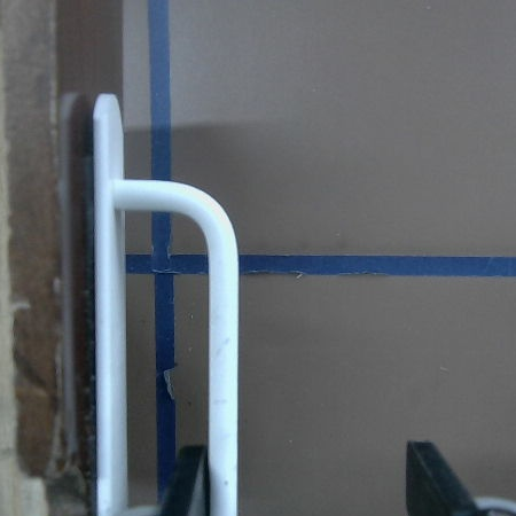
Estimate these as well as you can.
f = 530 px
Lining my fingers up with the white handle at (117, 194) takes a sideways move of 0.05 m left.
